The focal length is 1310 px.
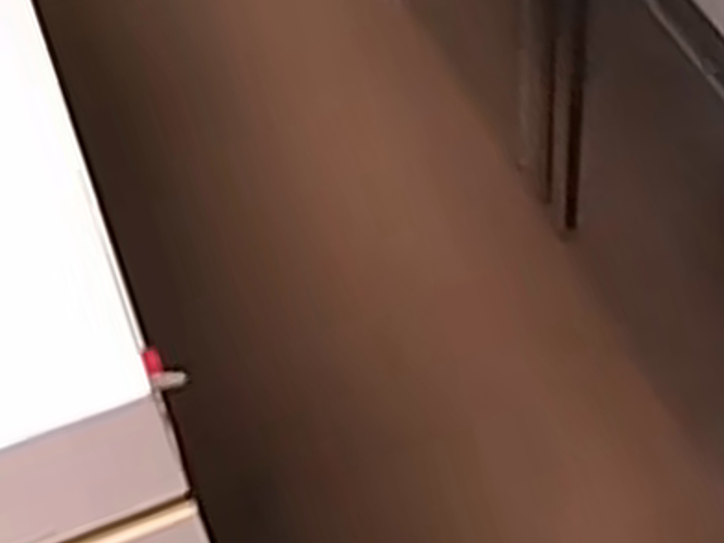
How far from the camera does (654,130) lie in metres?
1.398

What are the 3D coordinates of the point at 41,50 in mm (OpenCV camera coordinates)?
(-301, -209, 1263)

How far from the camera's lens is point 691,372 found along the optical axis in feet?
4.812

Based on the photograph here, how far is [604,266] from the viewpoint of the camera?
164.1 cm

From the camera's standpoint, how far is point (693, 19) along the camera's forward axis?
1.209m

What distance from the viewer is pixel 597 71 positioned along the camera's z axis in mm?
1495

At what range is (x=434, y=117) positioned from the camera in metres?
2.389

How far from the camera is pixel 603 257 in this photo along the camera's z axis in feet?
5.361

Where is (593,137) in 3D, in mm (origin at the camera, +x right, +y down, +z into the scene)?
(283, -164, 1576)

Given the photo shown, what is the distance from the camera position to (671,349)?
4.964ft

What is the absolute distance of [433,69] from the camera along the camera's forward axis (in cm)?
241.0
